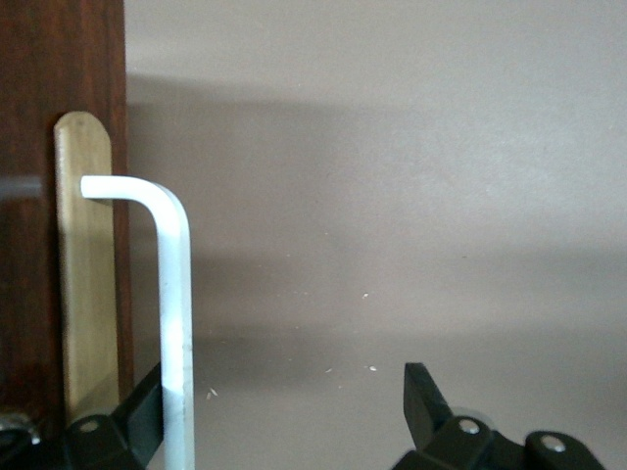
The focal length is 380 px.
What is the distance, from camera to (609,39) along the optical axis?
0.26 m

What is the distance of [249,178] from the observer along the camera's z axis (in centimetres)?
26.9

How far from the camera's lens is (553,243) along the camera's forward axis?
0.882 ft

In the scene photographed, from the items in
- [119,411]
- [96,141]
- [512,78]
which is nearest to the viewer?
[119,411]

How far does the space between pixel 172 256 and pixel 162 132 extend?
0.584ft

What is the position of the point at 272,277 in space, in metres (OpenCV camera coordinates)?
(-0.031, 0.028, 0.273)

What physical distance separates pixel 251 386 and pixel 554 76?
308mm

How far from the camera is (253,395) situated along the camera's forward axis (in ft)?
0.92

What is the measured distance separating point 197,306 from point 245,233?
64 mm

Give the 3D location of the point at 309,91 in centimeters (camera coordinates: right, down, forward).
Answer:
(-0.5, -10.3, 26.4)

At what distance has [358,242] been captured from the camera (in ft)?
0.89

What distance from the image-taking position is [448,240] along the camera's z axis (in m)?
0.27

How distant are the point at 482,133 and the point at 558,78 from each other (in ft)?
0.21

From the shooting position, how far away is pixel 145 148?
0.881ft

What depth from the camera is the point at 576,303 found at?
0.27m

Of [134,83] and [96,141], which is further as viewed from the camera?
[134,83]

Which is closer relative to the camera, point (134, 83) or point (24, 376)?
point (24, 376)

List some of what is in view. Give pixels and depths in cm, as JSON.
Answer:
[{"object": "handle bar", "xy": [174, 313], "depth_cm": 12.4}]
